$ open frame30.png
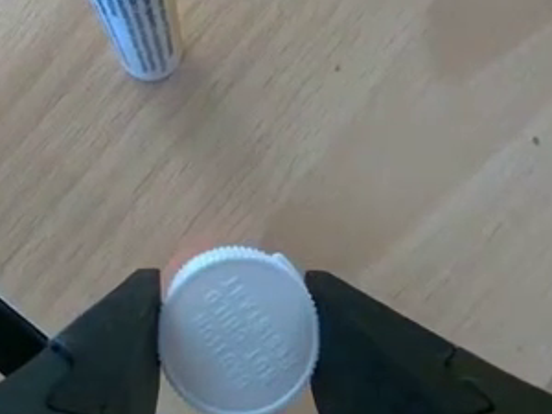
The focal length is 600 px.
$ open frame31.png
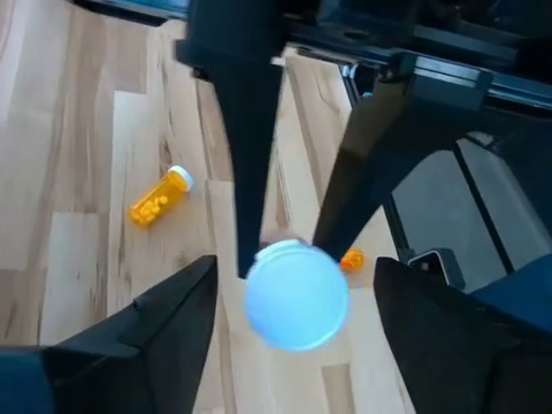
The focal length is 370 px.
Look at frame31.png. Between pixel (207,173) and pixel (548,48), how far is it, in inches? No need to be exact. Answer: That's roughly 12 inches.
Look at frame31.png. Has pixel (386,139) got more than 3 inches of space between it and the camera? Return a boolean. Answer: True
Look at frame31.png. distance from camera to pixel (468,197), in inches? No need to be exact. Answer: 77 inches, roughly.
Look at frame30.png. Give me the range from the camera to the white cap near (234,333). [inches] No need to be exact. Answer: It's roughly 4 inches from the lens.
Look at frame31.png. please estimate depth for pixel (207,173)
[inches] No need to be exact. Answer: Roughly 15 inches from the viewpoint.
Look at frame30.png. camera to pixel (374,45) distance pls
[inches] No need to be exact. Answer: Around 6 inches.
